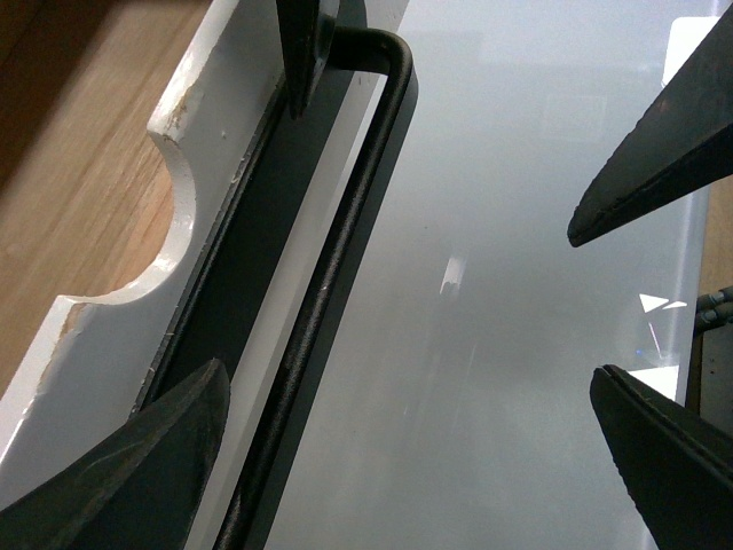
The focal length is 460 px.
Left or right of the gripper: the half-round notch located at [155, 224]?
Left
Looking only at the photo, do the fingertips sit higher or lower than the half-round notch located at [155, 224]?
Lower
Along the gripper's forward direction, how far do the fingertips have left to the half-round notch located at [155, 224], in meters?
0.093m
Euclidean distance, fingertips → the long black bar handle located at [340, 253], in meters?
0.034m
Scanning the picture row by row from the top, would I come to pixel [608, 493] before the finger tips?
No
